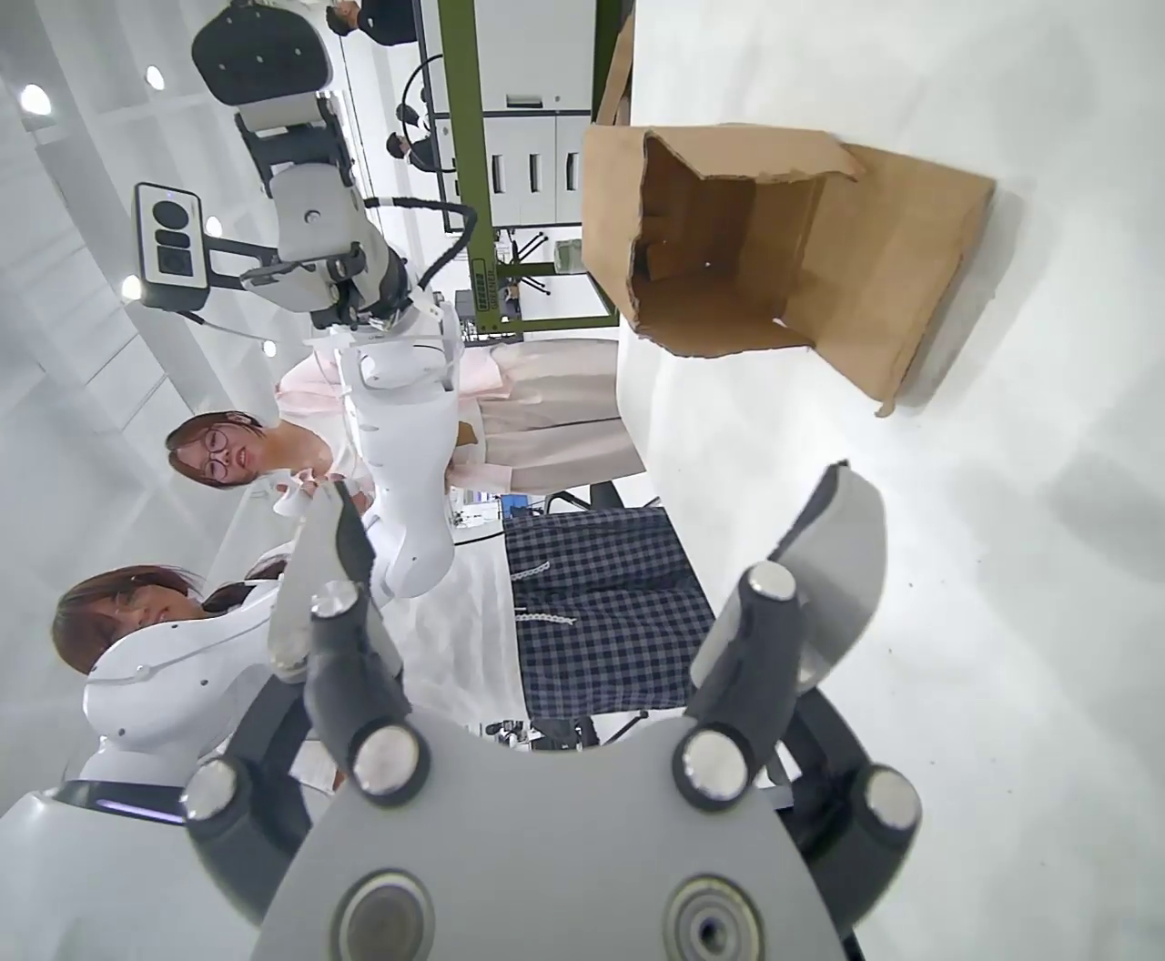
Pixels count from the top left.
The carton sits 18.5 cm from the camera.
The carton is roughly 9.0 cm across.
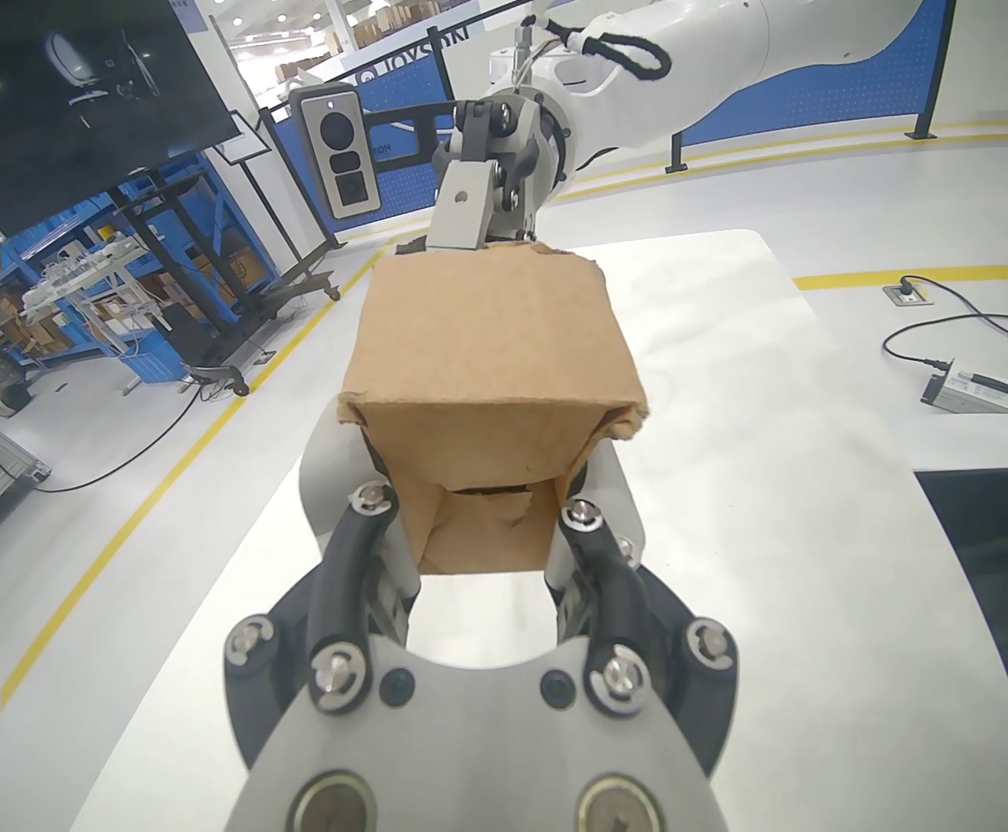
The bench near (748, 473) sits 30.7 cm from the camera.
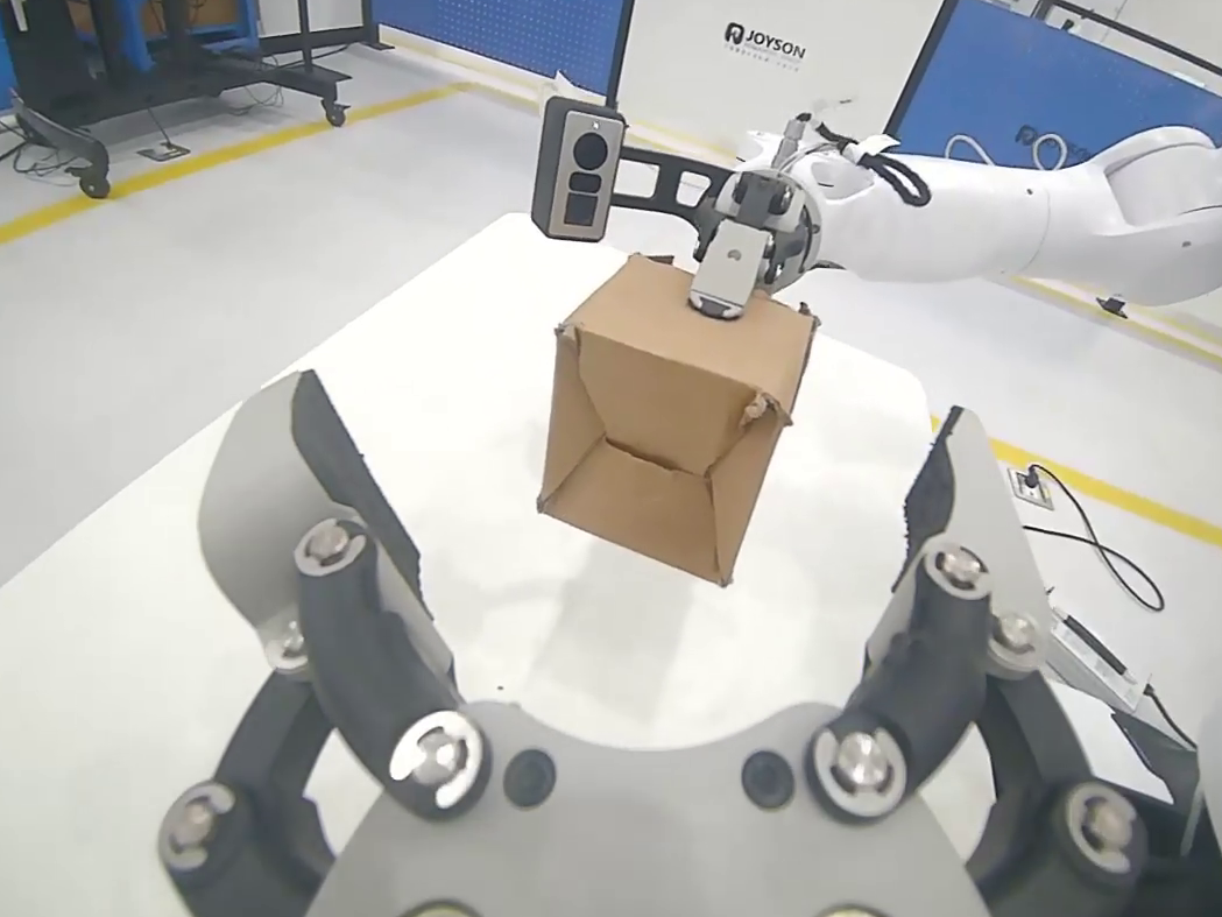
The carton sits 18.0 cm from the camera.
